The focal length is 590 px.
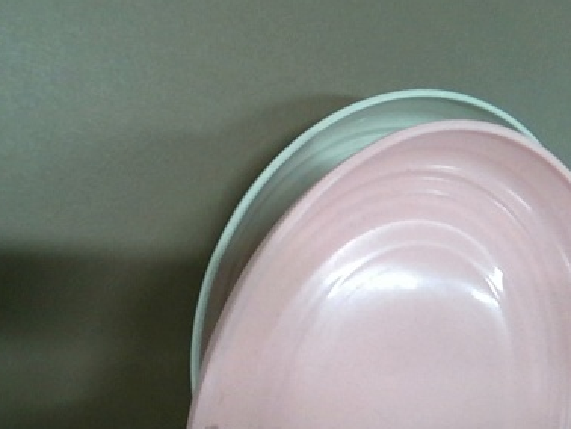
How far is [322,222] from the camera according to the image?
17.1cm

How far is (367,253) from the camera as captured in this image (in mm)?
183

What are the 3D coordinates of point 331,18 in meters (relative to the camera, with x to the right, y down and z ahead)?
(0.018, -0.078, 0.241)

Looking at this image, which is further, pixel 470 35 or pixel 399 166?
pixel 470 35

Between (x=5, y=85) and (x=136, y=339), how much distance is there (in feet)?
0.327

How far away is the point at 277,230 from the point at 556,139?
20.5cm

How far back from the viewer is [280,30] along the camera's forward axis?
23.1cm

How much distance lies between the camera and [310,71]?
0.238 meters

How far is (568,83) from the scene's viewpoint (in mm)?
306

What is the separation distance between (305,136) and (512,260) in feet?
0.269

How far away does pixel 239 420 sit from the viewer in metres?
0.159

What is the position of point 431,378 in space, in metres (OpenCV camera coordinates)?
(0.048, 0.055, 0.198)

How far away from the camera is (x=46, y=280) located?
0.196 metres

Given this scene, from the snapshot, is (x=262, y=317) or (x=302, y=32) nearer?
(x=262, y=317)

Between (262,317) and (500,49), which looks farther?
(500,49)

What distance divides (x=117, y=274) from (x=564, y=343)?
163 millimetres

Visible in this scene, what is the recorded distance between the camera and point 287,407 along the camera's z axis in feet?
0.558

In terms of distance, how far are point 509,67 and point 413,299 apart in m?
0.149

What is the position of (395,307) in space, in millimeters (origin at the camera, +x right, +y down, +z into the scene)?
(35, 30, 190)

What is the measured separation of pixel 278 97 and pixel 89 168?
3.09 inches

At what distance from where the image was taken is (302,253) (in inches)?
6.66

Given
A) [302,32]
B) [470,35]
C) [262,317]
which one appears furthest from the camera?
[470,35]

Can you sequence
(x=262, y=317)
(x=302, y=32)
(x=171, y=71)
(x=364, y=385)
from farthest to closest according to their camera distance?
(x=302, y=32) > (x=171, y=71) > (x=364, y=385) > (x=262, y=317)
